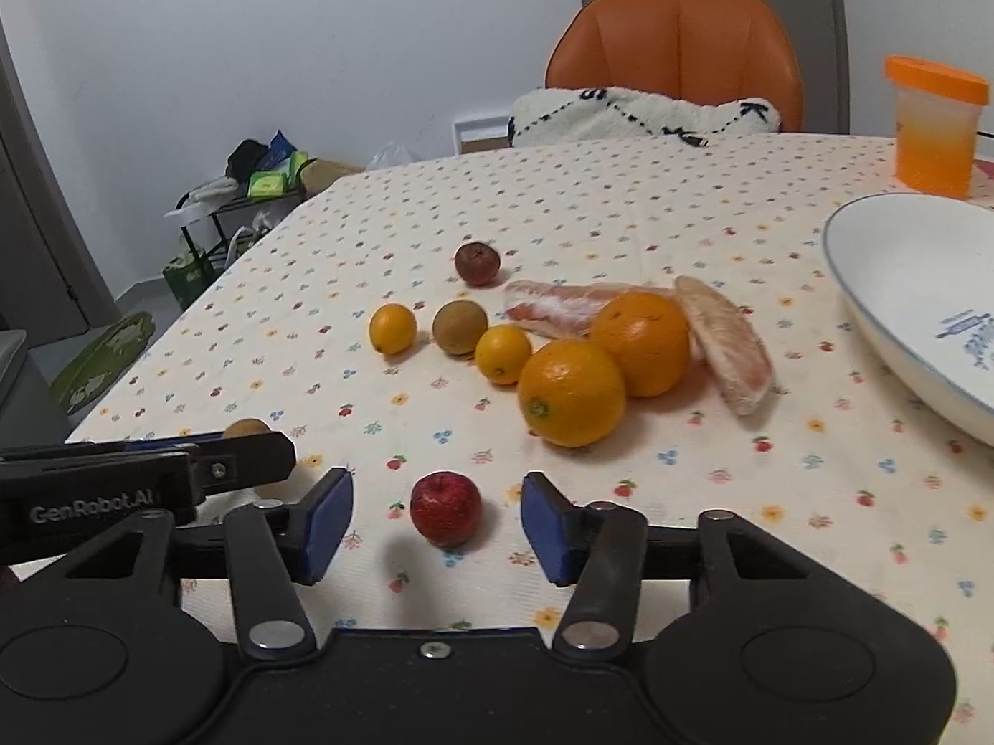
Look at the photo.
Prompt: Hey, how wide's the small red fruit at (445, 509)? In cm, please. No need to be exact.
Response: 2 centimetres.

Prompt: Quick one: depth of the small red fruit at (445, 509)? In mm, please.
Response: 163 millimetres.

